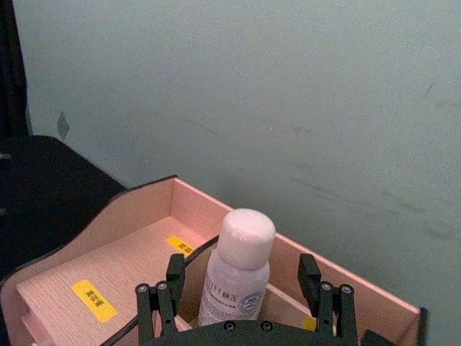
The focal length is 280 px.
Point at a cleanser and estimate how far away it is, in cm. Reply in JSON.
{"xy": [241, 267], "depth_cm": 17.8}
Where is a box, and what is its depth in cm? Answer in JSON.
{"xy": [109, 267], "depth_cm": 26.9}
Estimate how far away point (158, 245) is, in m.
0.311
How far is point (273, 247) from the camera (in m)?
0.276
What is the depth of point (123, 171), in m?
0.583
